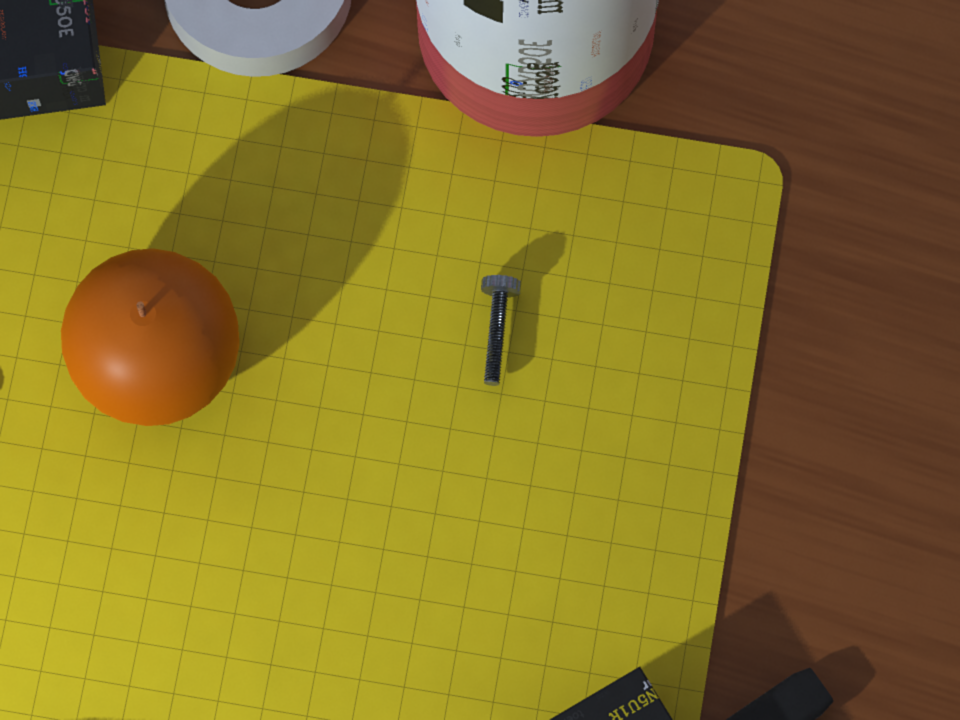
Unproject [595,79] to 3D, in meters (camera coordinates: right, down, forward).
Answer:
(0.041, -0.100, 1.284)

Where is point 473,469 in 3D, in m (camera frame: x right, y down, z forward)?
(-0.002, 0.039, 1.292)

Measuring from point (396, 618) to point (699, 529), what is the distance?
0.369 feet

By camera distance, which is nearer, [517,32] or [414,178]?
[517,32]

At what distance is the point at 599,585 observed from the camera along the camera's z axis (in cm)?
128.0

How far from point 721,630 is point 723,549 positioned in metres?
0.03

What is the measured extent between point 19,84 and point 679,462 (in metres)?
0.27

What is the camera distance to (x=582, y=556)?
50.52 inches

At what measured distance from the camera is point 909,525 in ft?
4.23

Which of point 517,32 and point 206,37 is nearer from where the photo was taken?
point 517,32

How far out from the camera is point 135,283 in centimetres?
125.3

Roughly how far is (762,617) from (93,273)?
0.27 metres

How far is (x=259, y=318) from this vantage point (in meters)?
1.31

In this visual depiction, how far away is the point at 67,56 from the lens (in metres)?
1.29

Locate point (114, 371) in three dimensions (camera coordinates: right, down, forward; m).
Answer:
(-0.127, 0.004, 1.249)

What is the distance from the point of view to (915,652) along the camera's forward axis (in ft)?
4.18

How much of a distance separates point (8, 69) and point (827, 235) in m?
0.30

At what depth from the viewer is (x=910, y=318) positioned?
1310 mm

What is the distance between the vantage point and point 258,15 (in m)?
1.32

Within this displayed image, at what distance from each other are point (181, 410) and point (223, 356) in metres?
0.02
